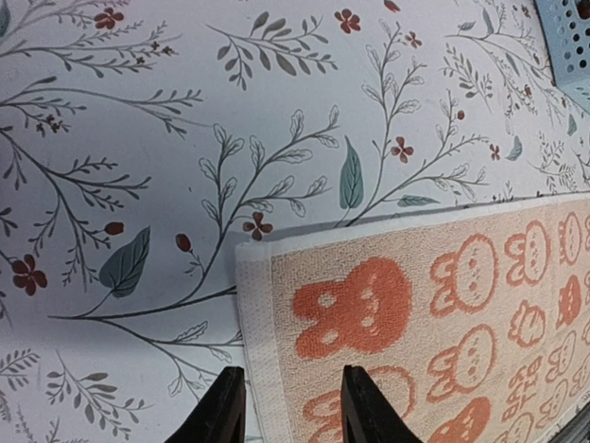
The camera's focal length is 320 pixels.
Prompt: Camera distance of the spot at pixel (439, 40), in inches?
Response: Somewhere near 6.9 in.

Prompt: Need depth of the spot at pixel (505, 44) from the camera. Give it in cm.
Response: About 20.1 cm from the camera.

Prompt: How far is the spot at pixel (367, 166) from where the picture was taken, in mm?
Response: Maybe 157 mm.

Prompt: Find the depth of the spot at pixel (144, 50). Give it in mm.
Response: The camera is 125 mm from the spot at pixel (144, 50).

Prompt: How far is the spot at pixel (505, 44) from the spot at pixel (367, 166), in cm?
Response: That's roughly 18.8 cm.

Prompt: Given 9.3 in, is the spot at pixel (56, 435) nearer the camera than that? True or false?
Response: True

